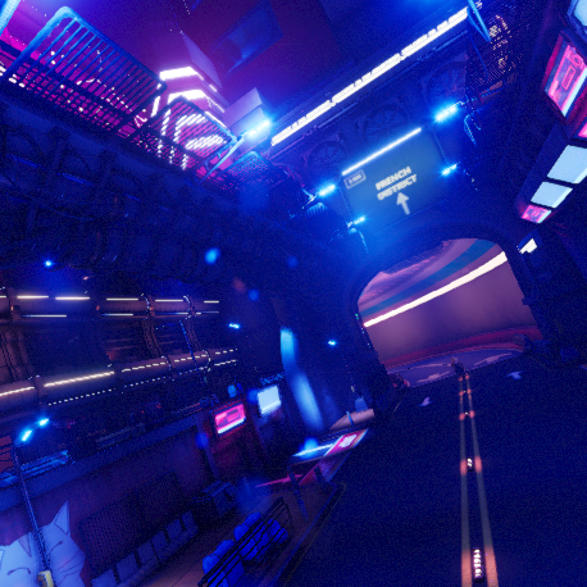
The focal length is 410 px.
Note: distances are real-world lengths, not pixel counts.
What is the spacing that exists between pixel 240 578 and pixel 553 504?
786 cm

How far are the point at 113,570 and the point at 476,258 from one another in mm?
43253

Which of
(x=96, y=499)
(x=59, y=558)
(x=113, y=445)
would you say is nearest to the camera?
(x=59, y=558)

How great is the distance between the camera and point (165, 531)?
14.7 m

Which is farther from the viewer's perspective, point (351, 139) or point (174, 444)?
point (351, 139)

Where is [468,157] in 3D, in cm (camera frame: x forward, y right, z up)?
(2213, 848, 655)

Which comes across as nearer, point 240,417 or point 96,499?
point 96,499

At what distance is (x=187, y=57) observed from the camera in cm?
4207

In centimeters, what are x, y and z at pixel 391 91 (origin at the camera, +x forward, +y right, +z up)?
(3768, 798, 1668)

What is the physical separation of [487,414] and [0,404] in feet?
73.7

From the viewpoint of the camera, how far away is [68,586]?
11.1 metres

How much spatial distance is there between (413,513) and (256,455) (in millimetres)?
13541

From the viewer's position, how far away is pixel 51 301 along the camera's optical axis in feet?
68.9

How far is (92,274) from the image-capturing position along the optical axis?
26.3 m

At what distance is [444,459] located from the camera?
15.7m

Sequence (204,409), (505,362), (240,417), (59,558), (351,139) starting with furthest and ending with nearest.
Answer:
(351,139)
(505,362)
(240,417)
(204,409)
(59,558)

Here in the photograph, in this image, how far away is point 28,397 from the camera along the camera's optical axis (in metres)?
17.6

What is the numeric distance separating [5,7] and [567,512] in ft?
49.4

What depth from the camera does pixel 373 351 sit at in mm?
38787

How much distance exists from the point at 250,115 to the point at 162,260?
1189 inches

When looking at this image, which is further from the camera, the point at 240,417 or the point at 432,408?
the point at 432,408

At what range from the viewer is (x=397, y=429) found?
23056 mm

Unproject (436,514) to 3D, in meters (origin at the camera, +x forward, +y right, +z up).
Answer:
(11.37, 3.99, -6.27)
